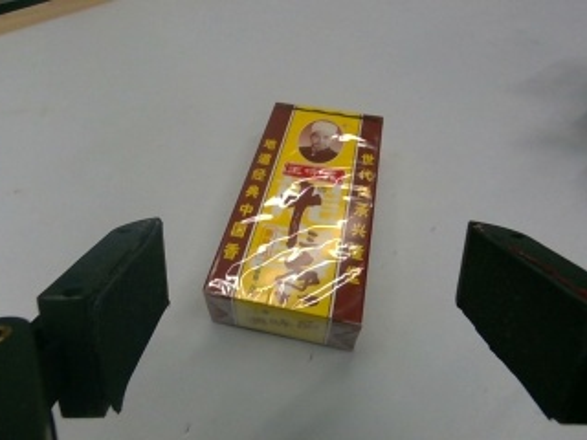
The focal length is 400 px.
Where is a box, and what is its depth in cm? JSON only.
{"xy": [288, 274], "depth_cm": 14.9}
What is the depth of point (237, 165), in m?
0.220
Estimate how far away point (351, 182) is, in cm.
17.8
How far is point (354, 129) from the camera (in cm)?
20.1
